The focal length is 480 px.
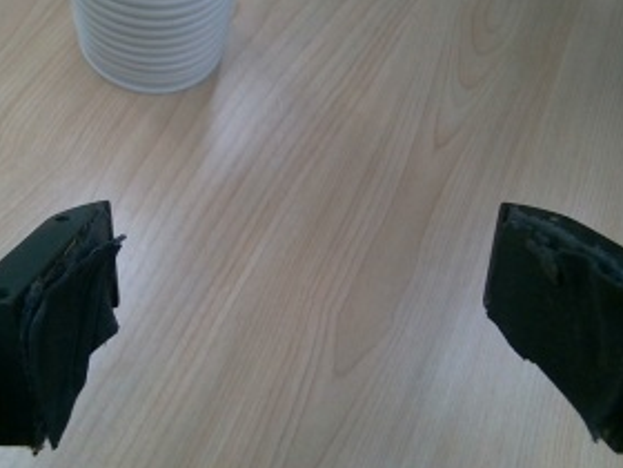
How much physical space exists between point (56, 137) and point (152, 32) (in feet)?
0.209

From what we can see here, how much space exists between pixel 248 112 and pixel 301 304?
0.097 metres

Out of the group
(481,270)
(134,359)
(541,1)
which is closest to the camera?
(134,359)

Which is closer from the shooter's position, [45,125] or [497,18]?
[45,125]

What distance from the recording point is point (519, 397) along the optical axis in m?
0.218

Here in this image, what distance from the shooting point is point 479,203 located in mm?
250

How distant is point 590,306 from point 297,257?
0.150 meters

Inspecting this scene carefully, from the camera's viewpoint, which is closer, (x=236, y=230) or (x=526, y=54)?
(x=236, y=230)

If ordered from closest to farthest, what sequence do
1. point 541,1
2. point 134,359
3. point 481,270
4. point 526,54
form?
point 134,359
point 481,270
point 526,54
point 541,1

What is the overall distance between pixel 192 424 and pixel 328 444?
0.172ft

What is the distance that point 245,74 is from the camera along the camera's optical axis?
0.241m

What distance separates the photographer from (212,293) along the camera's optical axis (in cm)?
19.6

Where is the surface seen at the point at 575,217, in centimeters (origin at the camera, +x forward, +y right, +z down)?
(26.3, 13.3, -0.9)

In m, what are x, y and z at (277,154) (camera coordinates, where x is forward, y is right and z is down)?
(0.229, -0.017, -0.038)

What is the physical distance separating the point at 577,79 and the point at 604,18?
6.3cm

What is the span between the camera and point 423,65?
27.5 centimetres

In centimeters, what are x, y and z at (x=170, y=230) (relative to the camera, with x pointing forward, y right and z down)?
(20.1, -6.0, -0.1)

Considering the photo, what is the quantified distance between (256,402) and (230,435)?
0.051 ft

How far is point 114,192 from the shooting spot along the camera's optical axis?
0.657ft

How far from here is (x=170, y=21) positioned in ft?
0.608

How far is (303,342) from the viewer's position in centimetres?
20.0

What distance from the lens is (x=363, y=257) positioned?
0.221 metres

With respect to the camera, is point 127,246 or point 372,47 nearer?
point 127,246
